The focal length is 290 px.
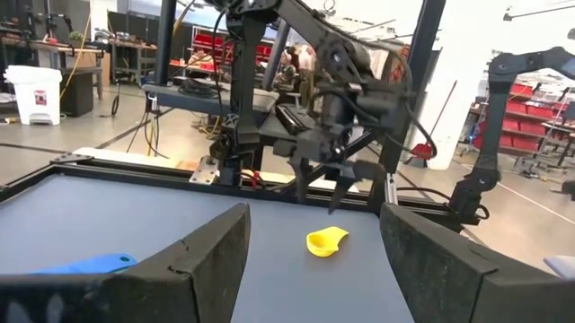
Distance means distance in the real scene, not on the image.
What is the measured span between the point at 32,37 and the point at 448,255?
16.248ft

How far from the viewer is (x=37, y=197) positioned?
0.51 m

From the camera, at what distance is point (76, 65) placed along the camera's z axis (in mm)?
3758

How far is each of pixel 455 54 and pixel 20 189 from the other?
440.0cm

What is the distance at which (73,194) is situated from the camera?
0.54m

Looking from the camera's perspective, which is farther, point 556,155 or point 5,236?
point 556,155

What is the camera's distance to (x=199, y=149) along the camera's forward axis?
3.29 meters

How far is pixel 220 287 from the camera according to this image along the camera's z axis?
0.245ft

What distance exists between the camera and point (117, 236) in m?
0.46

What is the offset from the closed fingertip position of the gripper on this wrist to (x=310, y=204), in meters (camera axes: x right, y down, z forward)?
(0.038, 0.075, 0.581)

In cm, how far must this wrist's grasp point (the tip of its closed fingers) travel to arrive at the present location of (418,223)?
3.7

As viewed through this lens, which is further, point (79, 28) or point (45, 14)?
point (79, 28)

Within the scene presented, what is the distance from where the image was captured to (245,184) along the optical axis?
0.70m

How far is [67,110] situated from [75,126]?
444 mm

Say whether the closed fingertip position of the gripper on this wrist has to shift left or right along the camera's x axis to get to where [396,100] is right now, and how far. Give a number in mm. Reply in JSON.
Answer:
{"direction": "right", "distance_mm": 144}

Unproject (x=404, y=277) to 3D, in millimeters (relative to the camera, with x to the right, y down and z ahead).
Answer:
(35, 34, 88)

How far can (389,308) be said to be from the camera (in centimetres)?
41.8

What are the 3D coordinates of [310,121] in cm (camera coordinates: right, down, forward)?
(8.3, -17.5, 119.4)

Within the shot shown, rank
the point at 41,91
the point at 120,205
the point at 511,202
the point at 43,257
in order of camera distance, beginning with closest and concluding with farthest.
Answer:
1. the point at 43,257
2. the point at 120,205
3. the point at 41,91
4. the point at 511,202

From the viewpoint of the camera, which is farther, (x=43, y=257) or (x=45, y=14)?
(x=45, y=14)

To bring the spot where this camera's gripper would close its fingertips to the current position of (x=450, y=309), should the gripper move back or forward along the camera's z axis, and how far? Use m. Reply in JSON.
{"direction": "back", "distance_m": 0.042}

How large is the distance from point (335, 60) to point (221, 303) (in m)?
0.43

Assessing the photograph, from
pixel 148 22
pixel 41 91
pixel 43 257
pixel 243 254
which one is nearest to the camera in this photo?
pixel 243 254

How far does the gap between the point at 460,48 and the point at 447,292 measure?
177.23 inches

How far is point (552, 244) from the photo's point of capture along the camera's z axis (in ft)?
9.08

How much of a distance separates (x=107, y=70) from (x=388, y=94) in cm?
561.9

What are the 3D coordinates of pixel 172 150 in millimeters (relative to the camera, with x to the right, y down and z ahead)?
(-1256, -149, 3087)
